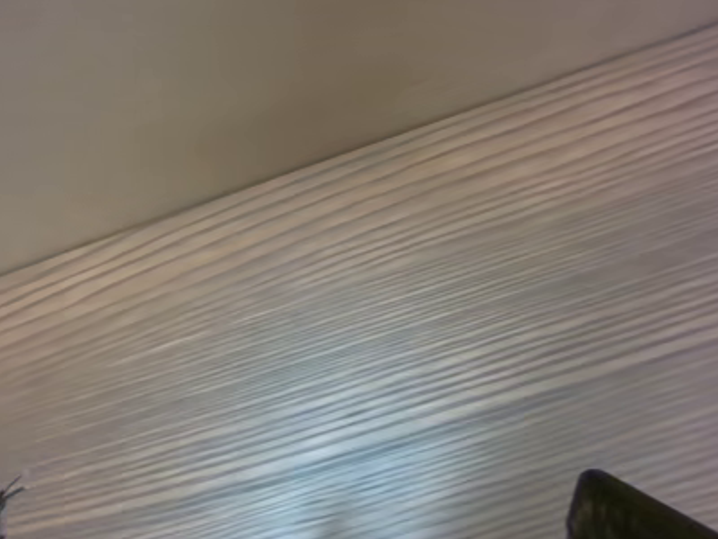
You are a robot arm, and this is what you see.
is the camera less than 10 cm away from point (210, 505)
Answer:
No.
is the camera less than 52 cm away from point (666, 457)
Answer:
Yes.
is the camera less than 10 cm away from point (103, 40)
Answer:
No.
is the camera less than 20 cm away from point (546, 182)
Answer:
No.
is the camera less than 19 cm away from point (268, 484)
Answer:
No.
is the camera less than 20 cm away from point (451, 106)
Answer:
No.
